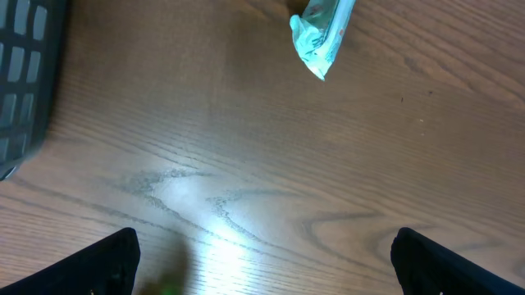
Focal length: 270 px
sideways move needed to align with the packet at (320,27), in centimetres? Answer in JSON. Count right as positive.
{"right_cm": 6}
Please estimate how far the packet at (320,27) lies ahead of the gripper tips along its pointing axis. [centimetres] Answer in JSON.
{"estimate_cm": 22}
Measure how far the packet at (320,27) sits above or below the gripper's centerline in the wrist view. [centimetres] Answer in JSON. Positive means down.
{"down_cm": -6}
